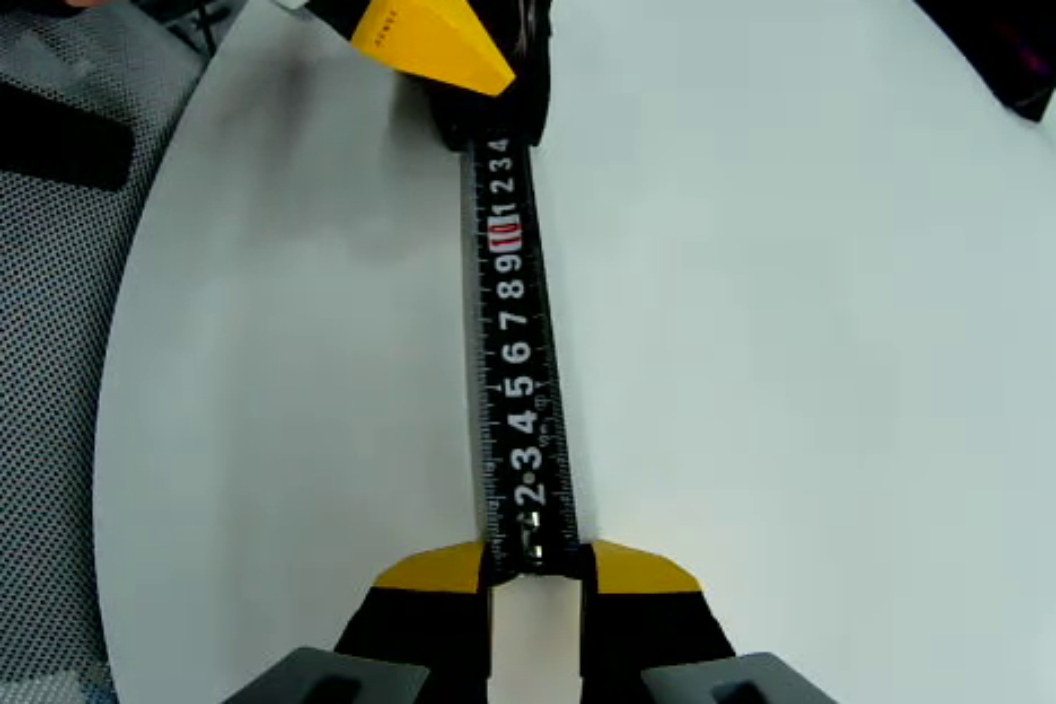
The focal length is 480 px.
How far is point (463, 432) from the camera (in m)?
0.142
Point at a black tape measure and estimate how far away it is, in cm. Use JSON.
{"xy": [529, 515], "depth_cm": 11.1}
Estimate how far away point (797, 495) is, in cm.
12.9
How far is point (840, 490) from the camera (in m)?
0.128
